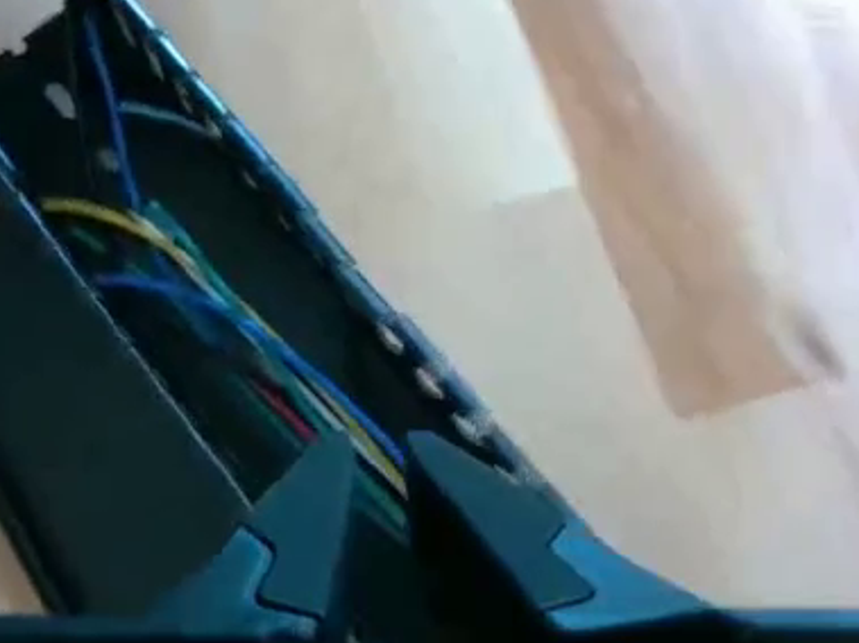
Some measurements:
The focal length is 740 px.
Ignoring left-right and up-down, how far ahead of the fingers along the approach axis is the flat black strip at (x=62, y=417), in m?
0.085 m
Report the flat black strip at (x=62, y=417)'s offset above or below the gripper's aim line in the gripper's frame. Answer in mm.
down: 33 mm
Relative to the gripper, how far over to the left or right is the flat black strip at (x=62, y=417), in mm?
left: 84 mm
